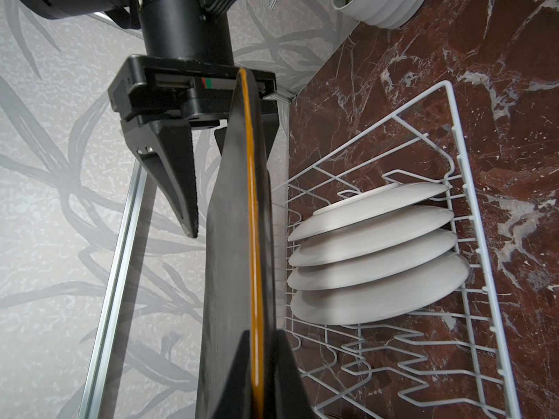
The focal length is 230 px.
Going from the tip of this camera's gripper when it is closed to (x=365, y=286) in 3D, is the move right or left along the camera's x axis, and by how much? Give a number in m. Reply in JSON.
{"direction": "right", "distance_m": 0.082}

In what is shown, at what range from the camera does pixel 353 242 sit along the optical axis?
0.230m

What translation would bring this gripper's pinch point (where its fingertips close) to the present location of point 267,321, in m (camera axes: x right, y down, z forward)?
(0.003, -0.020, -0.024)

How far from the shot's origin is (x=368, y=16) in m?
0.412

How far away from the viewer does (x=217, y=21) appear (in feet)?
0.473

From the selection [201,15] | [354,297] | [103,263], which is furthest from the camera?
[103,263]

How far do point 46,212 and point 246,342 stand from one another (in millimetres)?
575

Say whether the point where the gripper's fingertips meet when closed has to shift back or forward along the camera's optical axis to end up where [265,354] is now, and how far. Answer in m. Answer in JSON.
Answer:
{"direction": "back", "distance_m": 0.027}

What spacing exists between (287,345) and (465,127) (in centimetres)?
36.4

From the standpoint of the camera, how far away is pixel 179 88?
133 mm

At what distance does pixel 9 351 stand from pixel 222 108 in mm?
557

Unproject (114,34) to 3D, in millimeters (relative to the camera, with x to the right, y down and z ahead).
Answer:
(-430, -424, 582)

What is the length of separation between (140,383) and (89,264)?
0.244 m

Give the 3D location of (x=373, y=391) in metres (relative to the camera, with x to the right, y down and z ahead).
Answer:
(0.141, 0.258, 0.366)

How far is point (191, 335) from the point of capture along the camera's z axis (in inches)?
20.37

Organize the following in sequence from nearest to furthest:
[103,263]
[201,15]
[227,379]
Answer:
[227,379], [201,15], [103,263]

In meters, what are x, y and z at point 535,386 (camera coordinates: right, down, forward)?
(0.237, 0.154, 0.234)

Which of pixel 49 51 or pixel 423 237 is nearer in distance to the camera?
pixel 423 237

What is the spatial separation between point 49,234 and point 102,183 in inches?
5.15

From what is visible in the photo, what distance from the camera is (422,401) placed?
0.308 m

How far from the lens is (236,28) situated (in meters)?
0.624

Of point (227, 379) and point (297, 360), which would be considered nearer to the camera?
point (227, 379)

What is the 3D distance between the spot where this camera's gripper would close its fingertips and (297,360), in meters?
0.509

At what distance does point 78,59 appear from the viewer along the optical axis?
526 mm

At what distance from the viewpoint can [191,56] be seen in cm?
13.8

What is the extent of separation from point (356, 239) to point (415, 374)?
0.735 feet

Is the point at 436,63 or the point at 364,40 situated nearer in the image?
the point at 436,63
